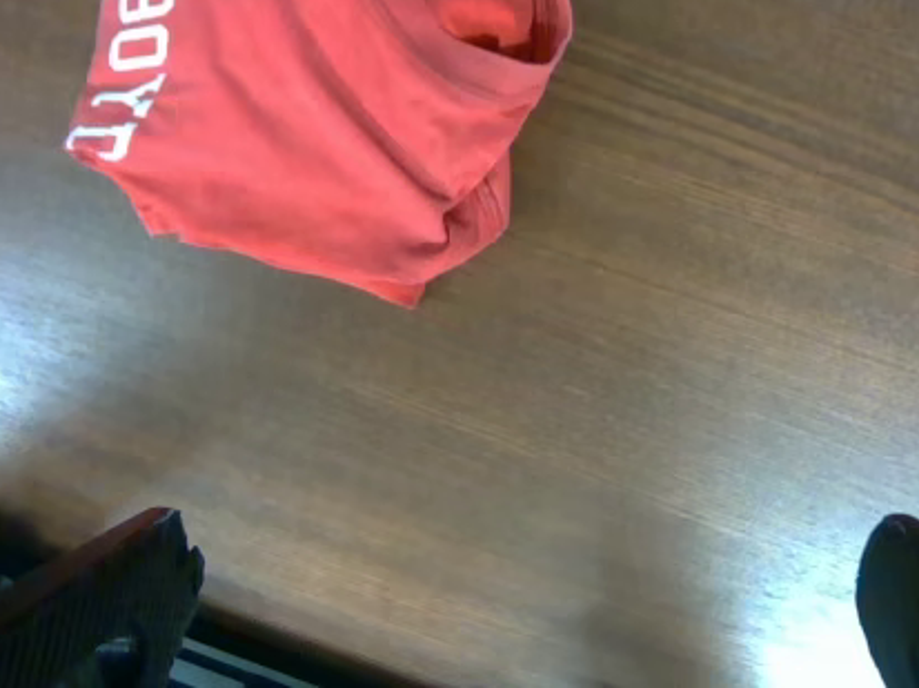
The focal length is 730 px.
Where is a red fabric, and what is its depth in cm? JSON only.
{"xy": [346, 50], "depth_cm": 30.2}
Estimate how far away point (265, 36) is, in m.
0.30
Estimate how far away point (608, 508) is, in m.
0.37
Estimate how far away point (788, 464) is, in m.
0.36
